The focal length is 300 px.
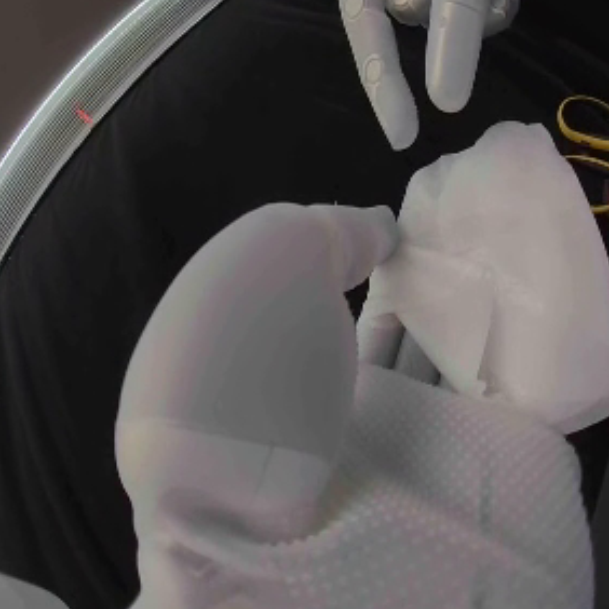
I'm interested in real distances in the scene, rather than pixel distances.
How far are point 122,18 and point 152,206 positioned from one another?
798 millimetres

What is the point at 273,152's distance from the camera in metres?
0.766

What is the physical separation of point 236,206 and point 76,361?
23.87 inches

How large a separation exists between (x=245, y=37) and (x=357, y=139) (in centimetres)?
68.4

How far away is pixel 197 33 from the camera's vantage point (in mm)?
1052

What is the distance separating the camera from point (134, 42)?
37.61 inches

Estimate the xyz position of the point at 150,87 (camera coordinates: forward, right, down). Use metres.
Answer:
(1.000, -0.680, -0.703)

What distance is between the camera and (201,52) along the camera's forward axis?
99.3cm

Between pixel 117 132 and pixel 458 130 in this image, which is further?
pixel 117 132

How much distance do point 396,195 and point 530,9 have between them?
811 mm

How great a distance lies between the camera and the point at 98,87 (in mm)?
944

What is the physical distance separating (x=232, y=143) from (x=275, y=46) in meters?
0.403

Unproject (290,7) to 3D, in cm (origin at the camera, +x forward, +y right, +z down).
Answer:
(96.2, -7.6, -99.3)

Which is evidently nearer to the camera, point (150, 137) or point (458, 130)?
point (458, 130)

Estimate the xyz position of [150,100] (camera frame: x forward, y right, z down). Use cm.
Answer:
(97.0, -64.6, -63.0)

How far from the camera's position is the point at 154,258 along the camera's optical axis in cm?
75.8

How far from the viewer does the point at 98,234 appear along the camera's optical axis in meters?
0.830

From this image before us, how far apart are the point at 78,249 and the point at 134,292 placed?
1.104ft

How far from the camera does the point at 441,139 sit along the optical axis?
659mm

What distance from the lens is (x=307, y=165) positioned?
730 mm
